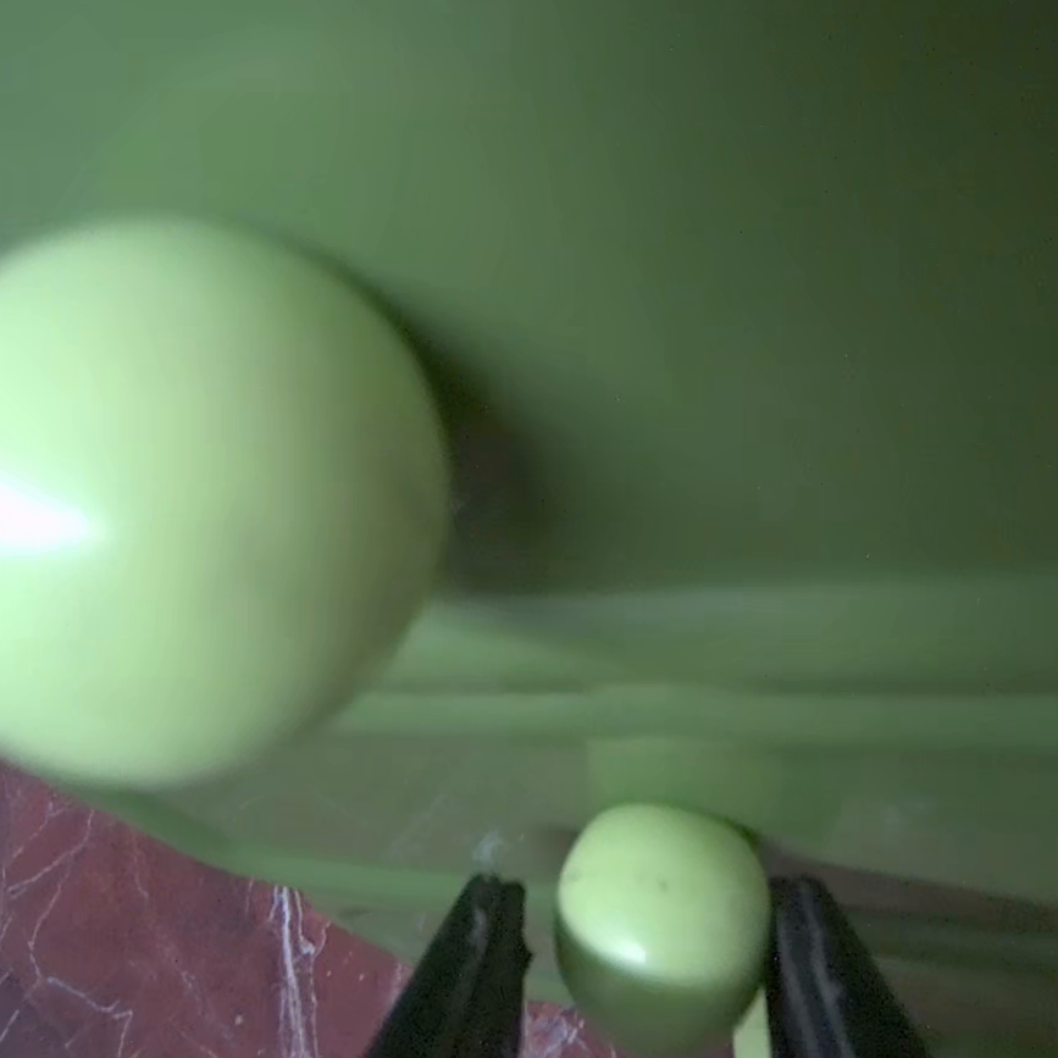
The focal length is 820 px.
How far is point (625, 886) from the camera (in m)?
0.082
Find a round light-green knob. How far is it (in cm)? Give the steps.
Pixel: (660, 878)
Opposite edges: (558, 926), (767, 939)
Size in pixels = sqrt((767 - 558)^2 + (939 - 926)^2) = 209 px
Real size ≈ 2.1 cm
Depth = focal length * real size / size in pixels = 820 * 2.1 / 209 = 8.2 cm
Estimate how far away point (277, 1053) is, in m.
0.213
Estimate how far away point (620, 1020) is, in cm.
8.3
